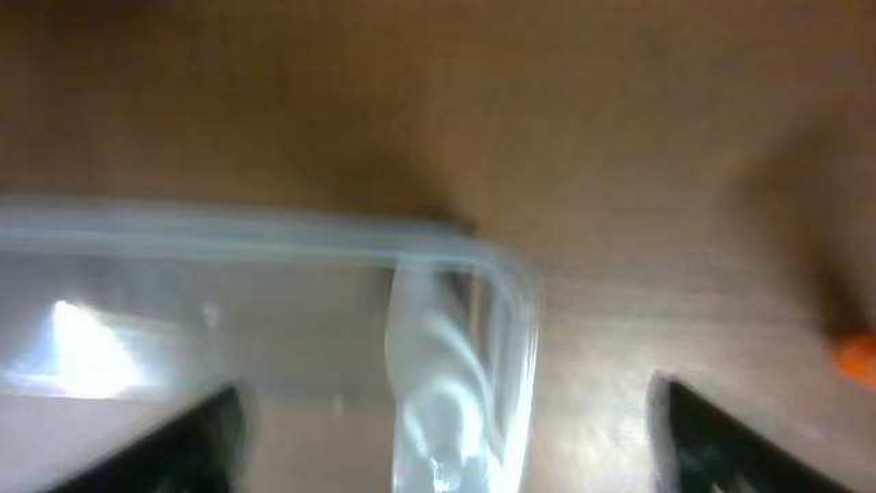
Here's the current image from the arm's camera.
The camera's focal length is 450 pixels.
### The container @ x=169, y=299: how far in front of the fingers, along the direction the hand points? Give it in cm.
14.0

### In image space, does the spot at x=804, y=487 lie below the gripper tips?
yes

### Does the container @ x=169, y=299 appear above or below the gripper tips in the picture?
above

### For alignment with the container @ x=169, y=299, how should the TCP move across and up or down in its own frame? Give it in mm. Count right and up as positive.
(-150, -60)

